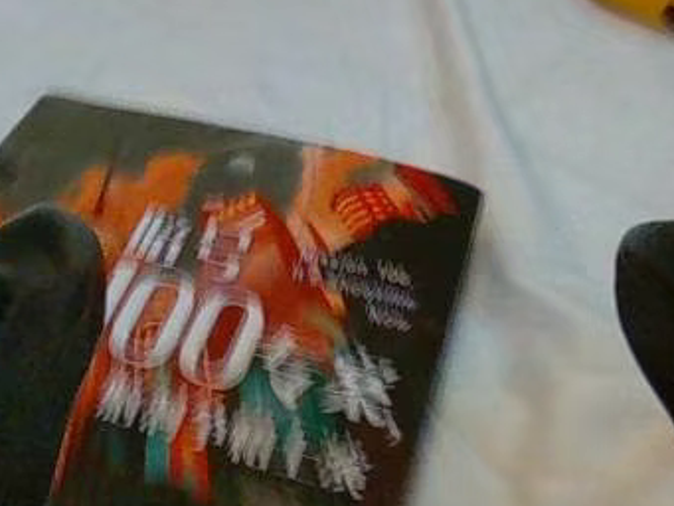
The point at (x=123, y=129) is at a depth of 0.25 m.
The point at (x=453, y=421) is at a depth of 0.20 m.
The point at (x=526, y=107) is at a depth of 0.28 m.
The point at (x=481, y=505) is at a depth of 0.19 m.
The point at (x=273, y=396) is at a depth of 0.19 m.
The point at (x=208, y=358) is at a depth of 0.20 m.
